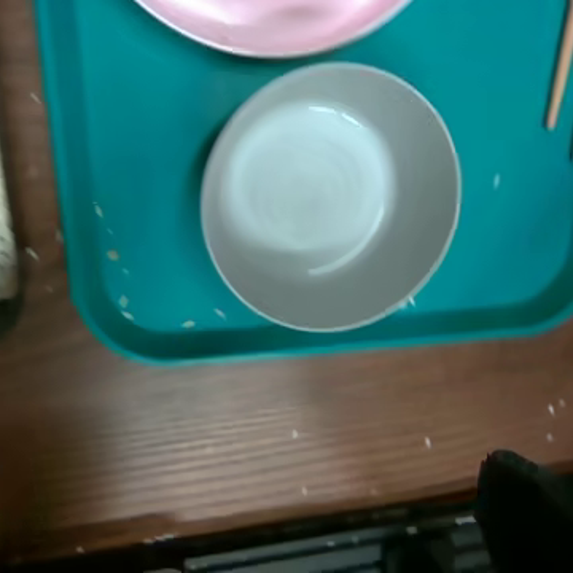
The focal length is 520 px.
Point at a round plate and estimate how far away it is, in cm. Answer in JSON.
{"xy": [333, 191], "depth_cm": 27.5}
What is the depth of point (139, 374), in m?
0.297
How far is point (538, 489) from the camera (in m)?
0.078
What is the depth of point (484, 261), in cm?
30.4
